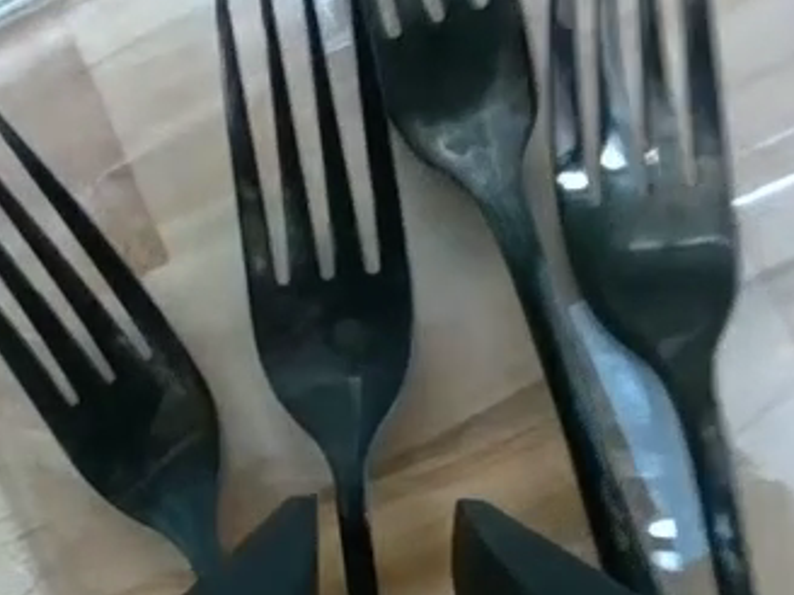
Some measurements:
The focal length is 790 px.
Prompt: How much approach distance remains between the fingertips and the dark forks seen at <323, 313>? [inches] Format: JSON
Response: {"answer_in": 0.7}

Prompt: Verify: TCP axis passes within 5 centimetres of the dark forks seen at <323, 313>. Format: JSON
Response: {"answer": true}

